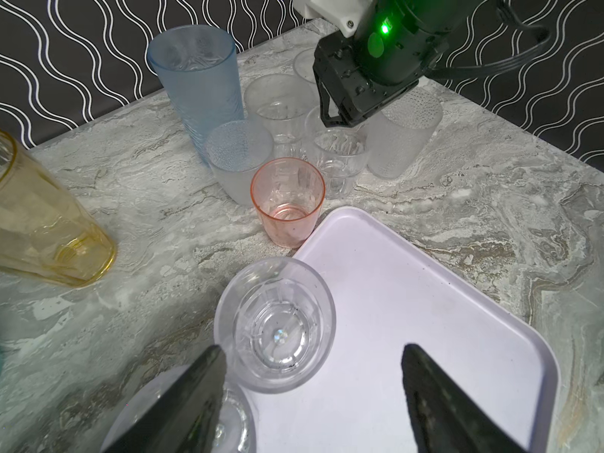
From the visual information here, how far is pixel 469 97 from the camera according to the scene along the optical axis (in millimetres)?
468

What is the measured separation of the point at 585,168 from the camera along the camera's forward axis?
367mm

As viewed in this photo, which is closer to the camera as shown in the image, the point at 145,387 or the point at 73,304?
the point at 145,387

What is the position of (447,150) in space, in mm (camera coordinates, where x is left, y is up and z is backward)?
(-227, 112, -377)

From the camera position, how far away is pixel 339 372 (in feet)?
0.799

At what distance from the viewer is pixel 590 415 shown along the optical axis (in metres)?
0.228

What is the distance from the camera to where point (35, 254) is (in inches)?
8.65

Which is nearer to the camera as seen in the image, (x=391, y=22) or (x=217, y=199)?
(x=391, y=22)

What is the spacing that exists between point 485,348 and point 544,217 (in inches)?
7.97

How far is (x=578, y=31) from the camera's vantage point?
0.331 meters

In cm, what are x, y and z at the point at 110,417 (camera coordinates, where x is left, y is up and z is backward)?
(16.0, -15.1, -23.1)

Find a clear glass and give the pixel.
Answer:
[274, 324]

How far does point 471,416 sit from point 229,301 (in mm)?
159

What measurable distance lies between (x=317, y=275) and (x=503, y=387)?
0.215m

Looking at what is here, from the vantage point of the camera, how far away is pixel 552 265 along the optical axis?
29.3cm

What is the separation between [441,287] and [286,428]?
0.202 metres

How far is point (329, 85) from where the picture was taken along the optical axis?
8.42 inches

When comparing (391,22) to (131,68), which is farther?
(131,68)
